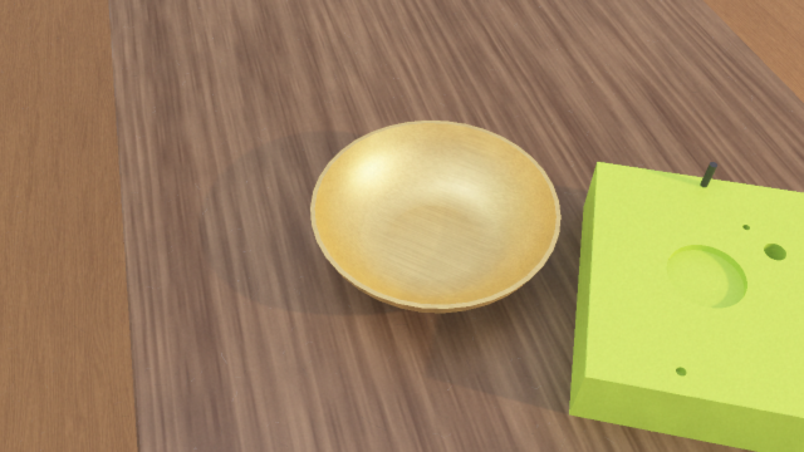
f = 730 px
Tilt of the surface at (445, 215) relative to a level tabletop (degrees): 0 degrees
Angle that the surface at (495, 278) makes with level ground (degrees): 34 degrees
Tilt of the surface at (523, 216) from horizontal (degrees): 44 degrees
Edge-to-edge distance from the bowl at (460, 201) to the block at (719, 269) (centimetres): 2.1 centimetres
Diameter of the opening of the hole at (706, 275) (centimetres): 4.9 centimetres
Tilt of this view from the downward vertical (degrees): 40 degrees
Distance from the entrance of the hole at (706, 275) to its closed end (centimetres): 0.5 centimetres
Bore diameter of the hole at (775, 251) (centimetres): 1.4 centimetres
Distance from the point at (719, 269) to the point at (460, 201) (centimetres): 18.5 centimetres
